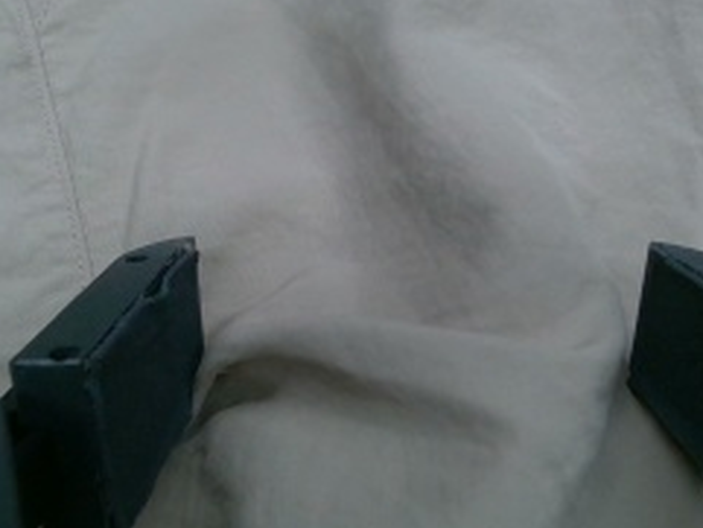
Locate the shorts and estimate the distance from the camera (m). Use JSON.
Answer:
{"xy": [424, 115], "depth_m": 0.124}

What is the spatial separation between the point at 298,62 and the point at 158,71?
0.030 meters

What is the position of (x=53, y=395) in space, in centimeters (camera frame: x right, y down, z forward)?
(-3.1, 1.4, 6.6)

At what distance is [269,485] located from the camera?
91 millimetres

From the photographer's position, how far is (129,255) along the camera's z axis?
9.1 centimetres

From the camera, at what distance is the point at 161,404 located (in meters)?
0.083

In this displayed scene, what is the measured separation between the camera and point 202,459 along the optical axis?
9.5 cm

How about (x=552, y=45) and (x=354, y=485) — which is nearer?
(x=354, y=485)

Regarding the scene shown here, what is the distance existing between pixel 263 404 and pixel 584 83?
0.105m

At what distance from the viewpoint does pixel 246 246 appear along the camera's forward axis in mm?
111

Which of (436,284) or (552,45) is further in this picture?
(552,45)

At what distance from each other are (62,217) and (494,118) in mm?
83

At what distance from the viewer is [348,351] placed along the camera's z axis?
98 mm

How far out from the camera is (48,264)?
10.2 centimetres

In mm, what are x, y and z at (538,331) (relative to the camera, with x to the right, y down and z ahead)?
(31, 11, 105)

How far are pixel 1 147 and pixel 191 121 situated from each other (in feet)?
0.114

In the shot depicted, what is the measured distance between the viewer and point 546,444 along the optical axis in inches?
3.64
